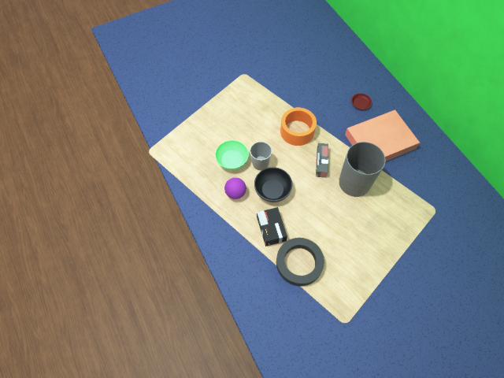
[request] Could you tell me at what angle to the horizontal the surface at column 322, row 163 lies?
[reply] 0 degrees
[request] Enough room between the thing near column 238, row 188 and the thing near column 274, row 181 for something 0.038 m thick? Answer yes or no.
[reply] no
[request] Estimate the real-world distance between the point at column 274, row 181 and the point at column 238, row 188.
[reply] 0.116 m
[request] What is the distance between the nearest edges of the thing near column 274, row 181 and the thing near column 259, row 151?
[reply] 0.012 m
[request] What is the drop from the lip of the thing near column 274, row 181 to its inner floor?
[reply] 0.031 m
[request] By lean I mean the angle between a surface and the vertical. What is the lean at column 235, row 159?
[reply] 90 degrees
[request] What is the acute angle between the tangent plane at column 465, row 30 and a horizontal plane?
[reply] 90 degrees
